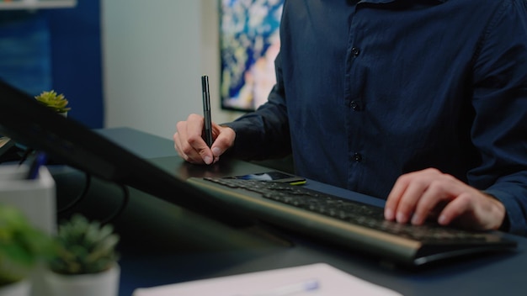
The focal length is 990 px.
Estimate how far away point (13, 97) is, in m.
0.980
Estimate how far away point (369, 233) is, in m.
1.114
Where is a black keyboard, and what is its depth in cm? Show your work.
Pixel: (350, 223)
Endpoints: (191, 182), (514, 245)
Apparent size = √((514 − 191)² + (245 − 182)²) = 329 px
Real size ≈ 38.7 cm
Distance from the camera = focal length × real size ÷ apparent size = 990 × 38.7 ÷ 329 = 116.5 cm
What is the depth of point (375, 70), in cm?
175.0
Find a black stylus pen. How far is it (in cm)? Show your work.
Pixel: (206, 110)
Endpoints: (204, 75), (209, 146)
Apparent size = √((209 − 204)² + (146 − 75)²) = 71 px
Real size ≈ 12.3 cm
Distance from the camera = focal length × real size ÷ apparent size = 990 × 12.3 ÷ 71 = 171.5 cm
